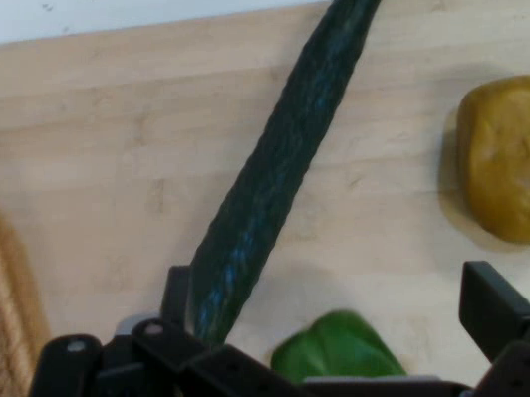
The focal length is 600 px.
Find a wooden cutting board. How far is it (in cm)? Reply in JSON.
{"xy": [110, 141], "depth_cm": 41.9}
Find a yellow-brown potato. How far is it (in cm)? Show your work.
Position in the image: (493, 119)
Edges: (493, 82), (493, 233)
Span in pixels = 233 − 82 = 151 px
Actual span ≈ 8.1 cm
Depth = focal length × actual span / span in pixels = 600 × 8.1 / 151 = 32.2 cm
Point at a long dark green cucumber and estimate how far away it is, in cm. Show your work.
Position in the image: (232, 254)
Edges: (268, 121), (317, 146)
Span in pixels = √((317 − 268)² + (146 − 121)²) = 55 px
Actual span ≈ 3.3 cm
Depth = focal length × actual span / span in pixels = 600 × 3.3 / 55 = 36.0 cm
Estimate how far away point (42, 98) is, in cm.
44.2
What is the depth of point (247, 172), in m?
0.35
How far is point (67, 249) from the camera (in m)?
0.40
